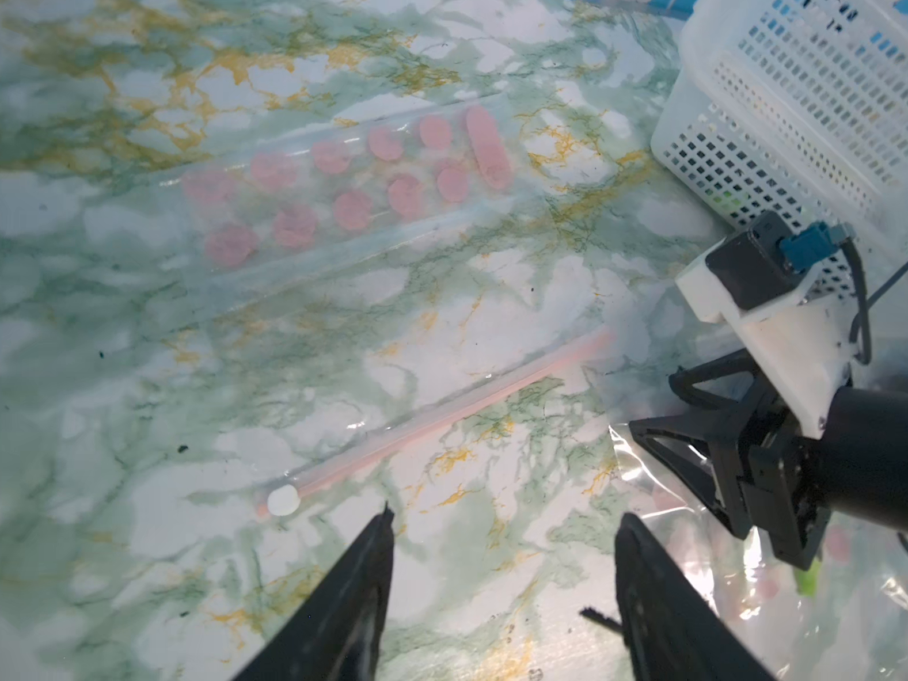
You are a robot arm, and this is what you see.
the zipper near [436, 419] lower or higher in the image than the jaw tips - Higher.
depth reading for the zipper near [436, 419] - 0.27 m.
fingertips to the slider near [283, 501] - 0.20 m.
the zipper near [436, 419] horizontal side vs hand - Left.
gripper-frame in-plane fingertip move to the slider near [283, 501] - Left by 0.13 m / down by 0.11 m.
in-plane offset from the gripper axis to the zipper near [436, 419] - Left by 0.04 m / down by 0.09 m.
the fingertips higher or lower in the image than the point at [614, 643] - Higher.
